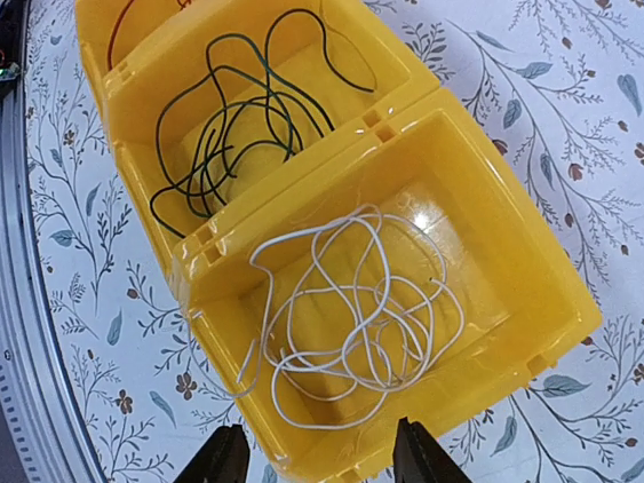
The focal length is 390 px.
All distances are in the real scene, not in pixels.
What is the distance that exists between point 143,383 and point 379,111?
242mm

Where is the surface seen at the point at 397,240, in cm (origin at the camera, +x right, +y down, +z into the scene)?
(4.3, 0.0, 22.2)

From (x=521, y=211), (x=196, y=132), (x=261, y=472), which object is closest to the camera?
(x=521, y=211)

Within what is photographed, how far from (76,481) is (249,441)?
19.9 cm

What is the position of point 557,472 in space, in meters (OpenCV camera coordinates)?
(0.150, 0.145, 0.186)

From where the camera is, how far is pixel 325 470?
0.151 metres

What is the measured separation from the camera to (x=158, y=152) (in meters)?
0.232

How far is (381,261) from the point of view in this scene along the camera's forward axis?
8.76 inches

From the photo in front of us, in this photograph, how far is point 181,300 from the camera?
192 millimetres

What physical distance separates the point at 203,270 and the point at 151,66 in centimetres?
12.1

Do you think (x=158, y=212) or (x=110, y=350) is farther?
(x=110, y=350)

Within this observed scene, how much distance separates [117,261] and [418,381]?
8.96 inches

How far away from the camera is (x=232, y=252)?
0.531 ft

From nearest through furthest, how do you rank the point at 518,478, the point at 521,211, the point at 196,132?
the point at 521,211 < the point at 518,478 < the point at 196,132

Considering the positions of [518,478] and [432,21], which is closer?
[518,478]

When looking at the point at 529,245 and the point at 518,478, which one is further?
the point at 518,478

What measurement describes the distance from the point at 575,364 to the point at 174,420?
268 mm

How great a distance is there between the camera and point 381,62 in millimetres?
178

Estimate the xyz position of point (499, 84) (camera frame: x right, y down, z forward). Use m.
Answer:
(0.115, -0.102, 0.222)

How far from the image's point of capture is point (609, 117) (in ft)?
0.664

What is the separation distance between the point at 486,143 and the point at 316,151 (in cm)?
7.0

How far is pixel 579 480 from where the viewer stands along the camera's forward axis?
181 mm

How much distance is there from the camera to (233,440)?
86 mm
